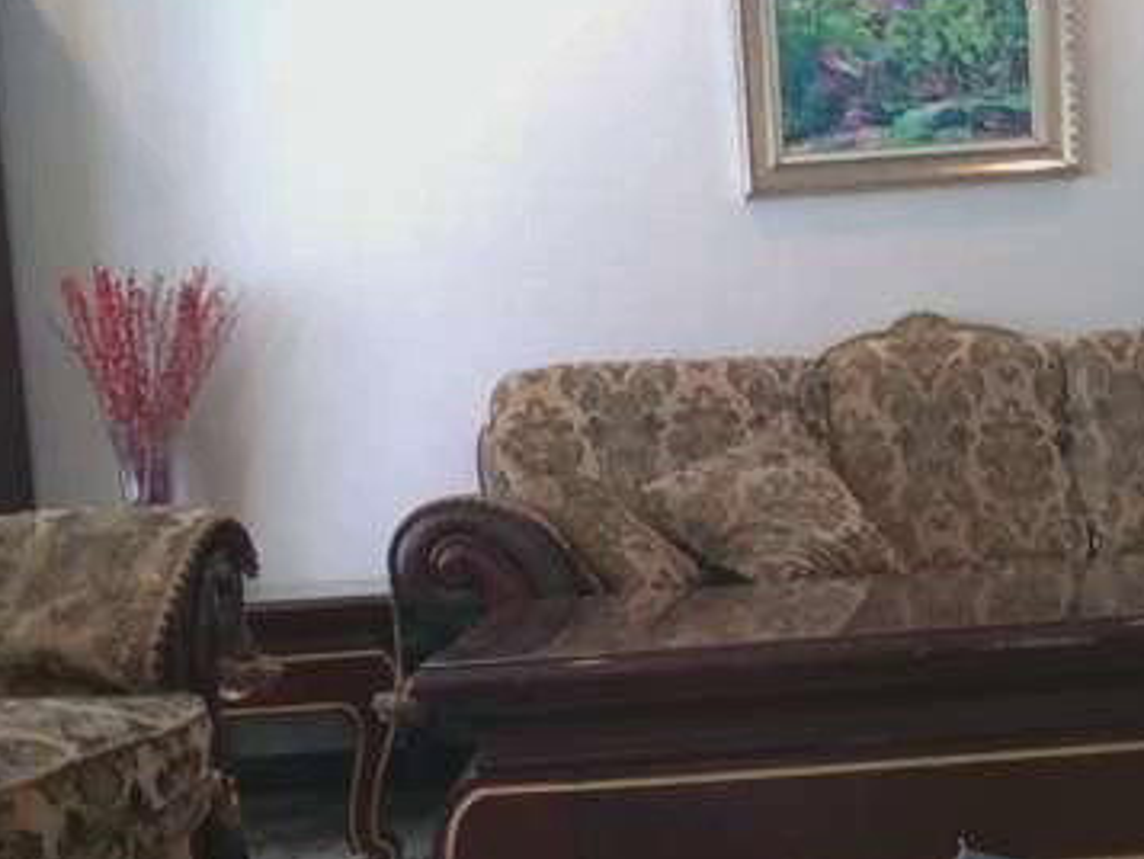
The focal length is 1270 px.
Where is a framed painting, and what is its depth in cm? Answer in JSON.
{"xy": [905, 46], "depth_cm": 296.8}
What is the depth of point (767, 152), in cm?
298.8
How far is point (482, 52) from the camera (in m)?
2.989
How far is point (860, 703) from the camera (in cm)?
97.7
